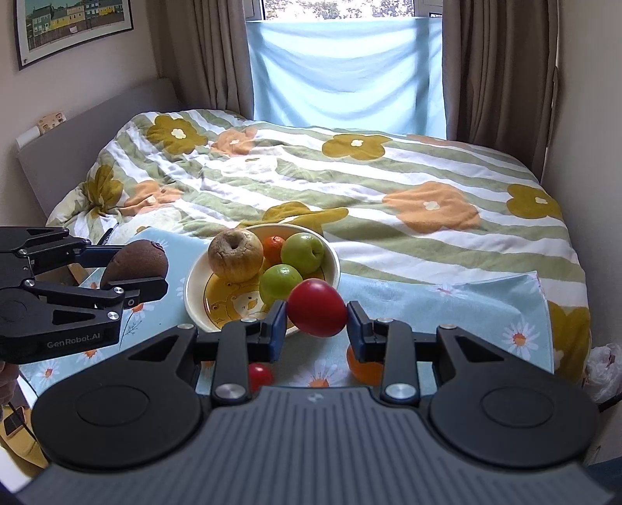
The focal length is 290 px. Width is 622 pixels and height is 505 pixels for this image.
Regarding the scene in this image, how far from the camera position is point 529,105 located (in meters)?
0.958

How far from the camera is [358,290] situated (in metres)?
0.363

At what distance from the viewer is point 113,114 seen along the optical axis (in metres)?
1.153

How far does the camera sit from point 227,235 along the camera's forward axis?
0.359 meters

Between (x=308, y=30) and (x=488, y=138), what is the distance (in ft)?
3.591

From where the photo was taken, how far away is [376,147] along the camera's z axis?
3.534ft

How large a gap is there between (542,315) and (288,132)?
3.963 feet

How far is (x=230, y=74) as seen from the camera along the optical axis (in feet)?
4.726

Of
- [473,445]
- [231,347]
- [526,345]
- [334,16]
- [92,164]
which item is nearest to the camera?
[473,445]

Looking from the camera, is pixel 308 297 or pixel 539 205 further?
pixel 539 205

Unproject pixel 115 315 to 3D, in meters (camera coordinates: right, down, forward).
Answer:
(-0.109, 0.042, 0.127)

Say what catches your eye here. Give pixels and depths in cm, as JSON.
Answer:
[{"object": "wrinkled brown apple", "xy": [235, 255], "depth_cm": 34.3}, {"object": "bowl", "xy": [194, 288], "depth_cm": 35.4}, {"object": "small orange fruit", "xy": [273, 249], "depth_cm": 39.1}, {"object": "flowered quilt", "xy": [389, 187], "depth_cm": 89.3}, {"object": "small red tomato", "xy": [259, 376], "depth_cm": 25.7}]

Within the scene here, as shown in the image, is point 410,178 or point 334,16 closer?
point 410,178

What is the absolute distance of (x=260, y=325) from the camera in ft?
0.346

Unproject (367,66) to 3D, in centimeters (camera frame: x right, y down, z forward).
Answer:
(28.1, -90.3, 131.4)

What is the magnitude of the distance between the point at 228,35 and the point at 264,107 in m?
0.521

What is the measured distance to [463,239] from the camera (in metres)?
0.667

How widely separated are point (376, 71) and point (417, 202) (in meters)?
0.928
